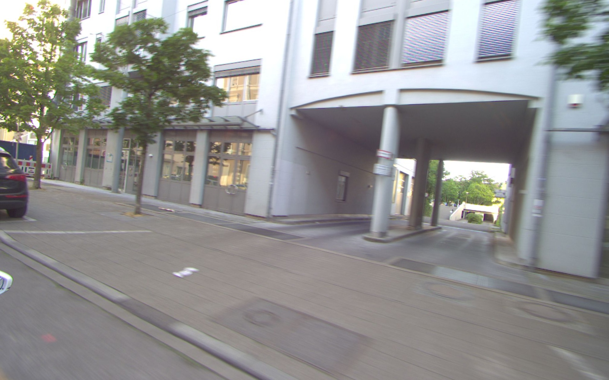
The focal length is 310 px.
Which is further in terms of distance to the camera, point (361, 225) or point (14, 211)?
point (361, 225)

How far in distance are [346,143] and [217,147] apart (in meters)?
7.86

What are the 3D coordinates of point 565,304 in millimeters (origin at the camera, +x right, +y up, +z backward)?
(4384, -1718, -5289)

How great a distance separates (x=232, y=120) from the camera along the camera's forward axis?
13471 mm

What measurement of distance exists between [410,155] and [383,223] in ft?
36.4

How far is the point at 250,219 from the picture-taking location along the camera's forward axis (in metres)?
12.1

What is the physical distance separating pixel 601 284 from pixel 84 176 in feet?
81.1

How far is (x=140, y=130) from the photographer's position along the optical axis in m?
8.99

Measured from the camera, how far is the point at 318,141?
14250 mm

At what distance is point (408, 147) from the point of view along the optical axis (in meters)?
17.1

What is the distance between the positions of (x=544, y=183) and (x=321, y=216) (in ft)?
30.3

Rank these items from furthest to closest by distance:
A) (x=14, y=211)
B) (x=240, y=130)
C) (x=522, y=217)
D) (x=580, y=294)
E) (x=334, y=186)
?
(x=334, y=186)
(x=240, y=130)
(x=522, y=217)
(x=14, y=211)
(x=580, y=294)

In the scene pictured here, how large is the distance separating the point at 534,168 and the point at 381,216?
13.7 feet

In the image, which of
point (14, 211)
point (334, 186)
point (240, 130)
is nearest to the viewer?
point (14, 211)

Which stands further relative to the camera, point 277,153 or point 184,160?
point 184,160

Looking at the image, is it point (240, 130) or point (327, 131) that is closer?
point (240, 130)

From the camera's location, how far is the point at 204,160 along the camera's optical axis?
14.0 m

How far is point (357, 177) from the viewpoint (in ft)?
61.7

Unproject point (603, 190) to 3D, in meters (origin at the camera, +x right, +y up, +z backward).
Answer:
(6.91, 0.18, -7.27)

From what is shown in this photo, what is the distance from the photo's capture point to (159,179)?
15.9m

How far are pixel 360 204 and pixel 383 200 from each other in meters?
9.57

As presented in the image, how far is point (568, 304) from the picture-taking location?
5.26 m

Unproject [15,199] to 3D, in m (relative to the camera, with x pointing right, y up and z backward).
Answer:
(-6.44, -0.03, -6.94)
